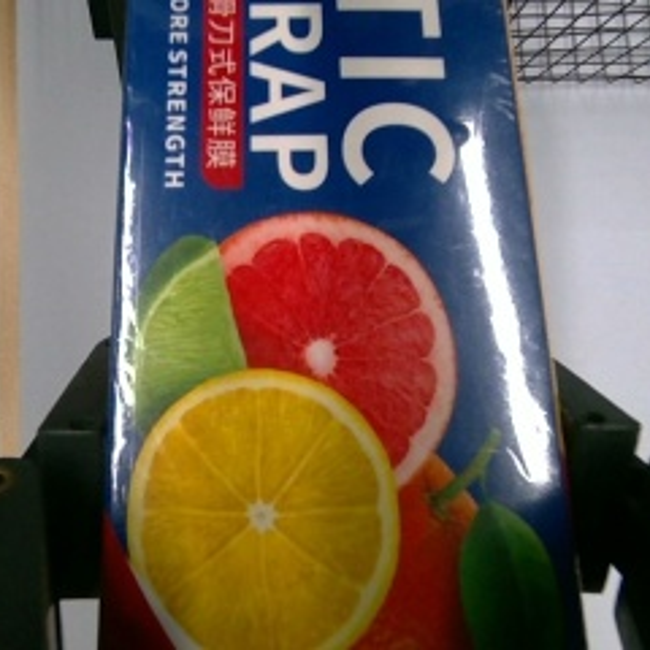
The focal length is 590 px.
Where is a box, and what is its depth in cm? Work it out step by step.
Pixel: (339, 502)
Endpoints: (115, 325), (543, 325)
Span in the image = 543 - 115 = 428 px
Actual span ~ 4.6 cm
Depth = focal length * actual span / span in the image = 590 * 4.6 / 428 = 6.3 cm
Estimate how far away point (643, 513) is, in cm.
6.3
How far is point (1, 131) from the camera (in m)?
0.27
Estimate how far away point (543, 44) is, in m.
0.28
